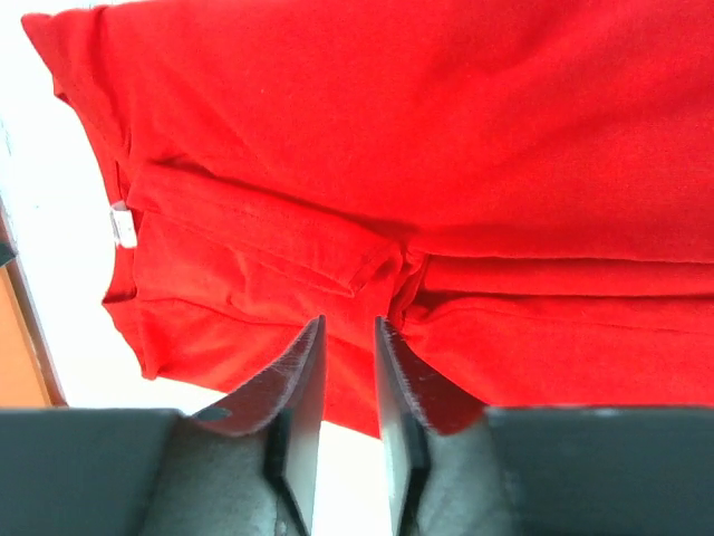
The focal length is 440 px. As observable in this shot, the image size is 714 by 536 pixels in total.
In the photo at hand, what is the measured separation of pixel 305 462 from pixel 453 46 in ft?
0.49

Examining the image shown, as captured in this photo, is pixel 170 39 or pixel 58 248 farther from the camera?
pixel 58 248

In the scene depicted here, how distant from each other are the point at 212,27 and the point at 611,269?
202mm

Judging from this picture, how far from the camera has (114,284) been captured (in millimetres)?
323

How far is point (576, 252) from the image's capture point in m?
0.16

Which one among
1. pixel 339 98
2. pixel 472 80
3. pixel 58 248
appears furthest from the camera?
pixel 58 248

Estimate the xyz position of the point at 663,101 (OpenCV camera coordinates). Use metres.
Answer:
(0.101, -0.055, 0.141)

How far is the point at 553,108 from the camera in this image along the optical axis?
156 millimetres

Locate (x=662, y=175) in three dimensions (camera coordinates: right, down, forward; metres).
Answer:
(0.105, -0.032, 0.148)

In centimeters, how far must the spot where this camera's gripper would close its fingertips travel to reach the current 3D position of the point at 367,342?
5.1

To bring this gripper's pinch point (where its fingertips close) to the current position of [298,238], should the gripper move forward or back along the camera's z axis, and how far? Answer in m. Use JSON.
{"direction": "forward", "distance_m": 0.053}

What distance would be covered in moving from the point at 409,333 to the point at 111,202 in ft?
0.76

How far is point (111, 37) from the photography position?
24.0cm

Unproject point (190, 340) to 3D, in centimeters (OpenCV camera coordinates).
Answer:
(-11.3, 4.9, 29.8)

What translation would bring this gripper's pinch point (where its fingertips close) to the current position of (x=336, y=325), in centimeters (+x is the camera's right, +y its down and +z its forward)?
(-0.7, 0.6, 5.5)

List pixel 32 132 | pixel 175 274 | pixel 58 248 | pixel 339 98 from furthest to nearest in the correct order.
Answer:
1. pixel 58 248
2. pixel 32 132
3. pixel 175 274
4. pixel 339 98

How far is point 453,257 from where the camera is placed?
18.8 centimetres

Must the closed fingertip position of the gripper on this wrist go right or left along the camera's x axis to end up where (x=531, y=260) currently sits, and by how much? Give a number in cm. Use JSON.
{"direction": "right", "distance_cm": 7.3}

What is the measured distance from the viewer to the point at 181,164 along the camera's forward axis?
0.25 metres

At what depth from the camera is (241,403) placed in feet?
0.26

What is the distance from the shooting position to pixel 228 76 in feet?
0.68

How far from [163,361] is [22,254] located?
209mm

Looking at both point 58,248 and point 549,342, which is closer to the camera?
point 549,342

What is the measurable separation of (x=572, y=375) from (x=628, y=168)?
0.09 meters

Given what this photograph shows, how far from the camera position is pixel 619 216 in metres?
0.16

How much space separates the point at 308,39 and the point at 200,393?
0.27 metres

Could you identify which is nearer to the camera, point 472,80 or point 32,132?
point 472,80
